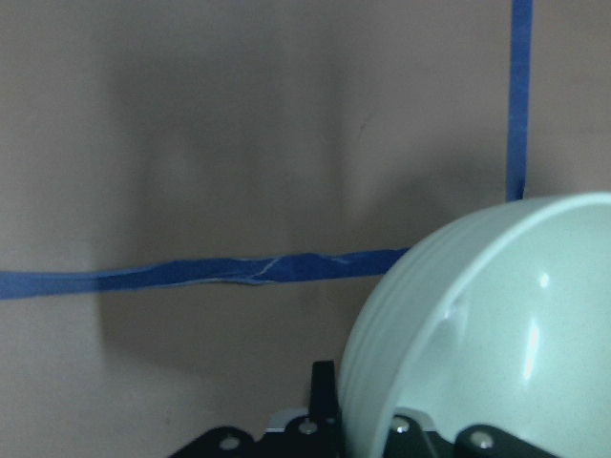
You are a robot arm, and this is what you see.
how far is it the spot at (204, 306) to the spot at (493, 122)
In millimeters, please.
140
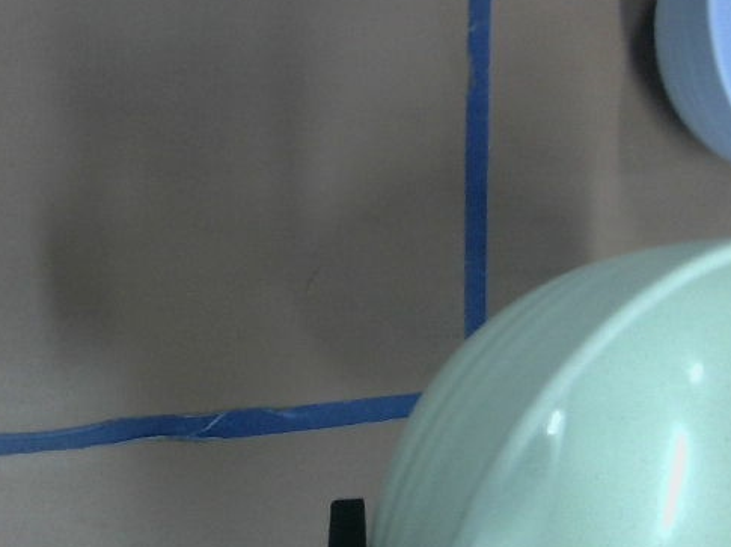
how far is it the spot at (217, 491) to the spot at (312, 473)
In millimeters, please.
37
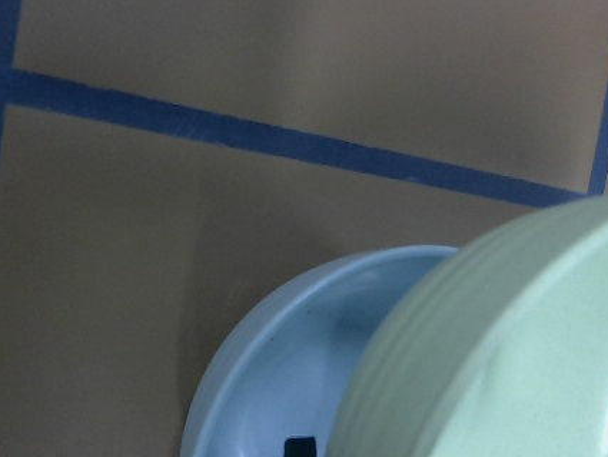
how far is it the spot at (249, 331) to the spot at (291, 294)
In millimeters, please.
17
